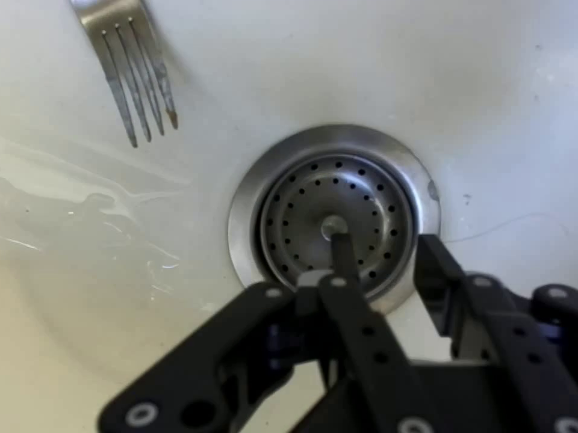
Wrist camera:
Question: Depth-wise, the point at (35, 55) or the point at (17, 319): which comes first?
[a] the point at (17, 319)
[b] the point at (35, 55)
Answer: b

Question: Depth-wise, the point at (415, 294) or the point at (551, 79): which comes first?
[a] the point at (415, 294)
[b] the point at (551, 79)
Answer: b

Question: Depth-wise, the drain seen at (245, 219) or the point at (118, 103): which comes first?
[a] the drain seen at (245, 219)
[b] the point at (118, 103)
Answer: b

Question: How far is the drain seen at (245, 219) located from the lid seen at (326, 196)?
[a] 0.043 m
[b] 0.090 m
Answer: a

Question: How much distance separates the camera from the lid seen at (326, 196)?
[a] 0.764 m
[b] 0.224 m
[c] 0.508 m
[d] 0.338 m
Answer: b

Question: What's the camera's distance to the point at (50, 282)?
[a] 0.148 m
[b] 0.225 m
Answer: b

